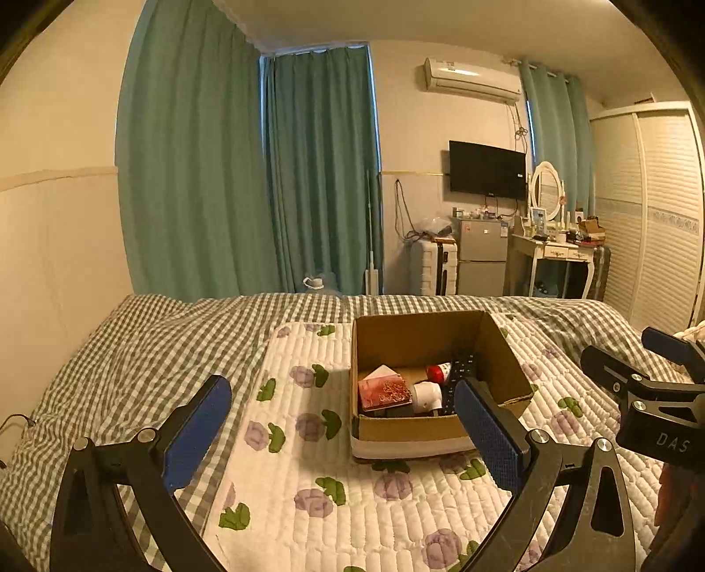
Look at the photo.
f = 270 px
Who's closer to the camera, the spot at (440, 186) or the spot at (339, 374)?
Closer: the spot at (339, 374)
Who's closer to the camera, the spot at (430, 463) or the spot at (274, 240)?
Closer: the spot at (430, 463)
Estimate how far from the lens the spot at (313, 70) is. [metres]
Roughly 1.75 m.
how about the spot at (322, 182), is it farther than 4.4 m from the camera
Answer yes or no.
no
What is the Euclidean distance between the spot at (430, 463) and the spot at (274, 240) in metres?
I'd say 2.25 m.
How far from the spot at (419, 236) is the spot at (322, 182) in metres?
About 0.93 m.
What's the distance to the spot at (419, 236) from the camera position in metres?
Approximately 2.05 m.
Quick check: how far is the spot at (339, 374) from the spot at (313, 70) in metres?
2.54 m
